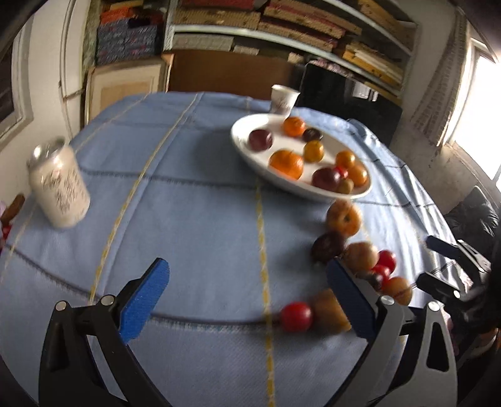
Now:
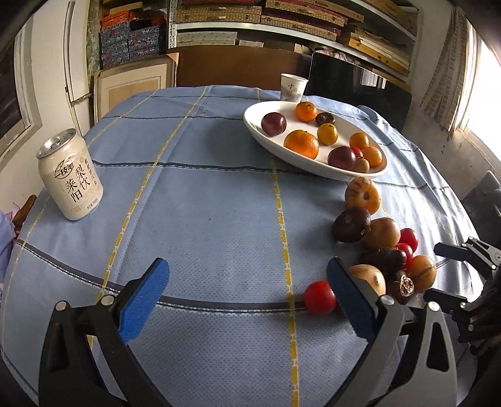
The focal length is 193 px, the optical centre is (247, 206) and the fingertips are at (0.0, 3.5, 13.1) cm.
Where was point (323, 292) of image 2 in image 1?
[299, 312]
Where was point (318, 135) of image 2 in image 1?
[304, 152]
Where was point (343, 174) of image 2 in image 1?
[326, 195]
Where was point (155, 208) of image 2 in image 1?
[141, 222]
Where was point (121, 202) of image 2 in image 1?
[108, 214]
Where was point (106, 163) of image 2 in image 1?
[94, 170]
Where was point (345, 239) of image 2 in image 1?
[324, 260]
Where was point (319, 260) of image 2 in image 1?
[297, 281]
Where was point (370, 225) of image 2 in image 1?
[348, 250]
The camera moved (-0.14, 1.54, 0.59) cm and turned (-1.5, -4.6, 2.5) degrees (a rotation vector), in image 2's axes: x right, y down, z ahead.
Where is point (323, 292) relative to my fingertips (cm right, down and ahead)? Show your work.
Same point in image 1: (299, 312)
Lens distortion: too large to triangulate
Depth by eye ~ 12.3 cm
Right of the camera ~ 5.5 cm
Down from the camera ~ 6.3 cm
From the fingertips = (right, down, depth) - fingertips = (5.5, 6.3, 12.3) - (0.0, 3.5, 13.1) = (5.5, 2.8, -0.8) cm
Between the fingers? no
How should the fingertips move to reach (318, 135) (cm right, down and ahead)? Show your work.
Same point in image 1: (304, 152)
Lens distortion: too large to triangulate
Depth by eye ~ 29.8 cm
Right of the camera ~ 12.0 cm
Down from the camera ~ -12.1 cm
From the fingertips = (right, down, depth) - fingertips = (12.0, -12.1, 29.8) - (0.0, 3.5, 13.1) = (12.0, -15.6, 16.7) cm
Between the fingers? no
